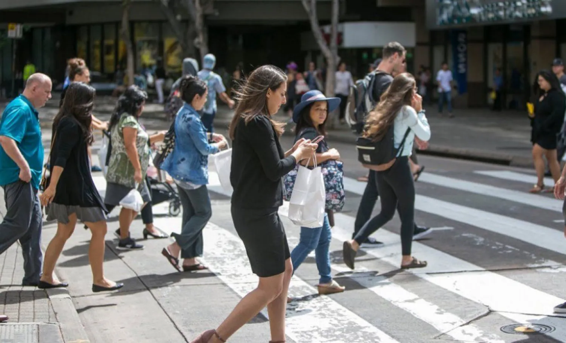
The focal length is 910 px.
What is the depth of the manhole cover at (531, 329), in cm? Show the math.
Edges: (500, 328), (555, 328)
True span ≈ 39.1 cm
Span in the image = 555 - 500 = 55 px
Depth = focal length * true span / span in the image = 910 * 39.1 / 55 = 646.9 cm
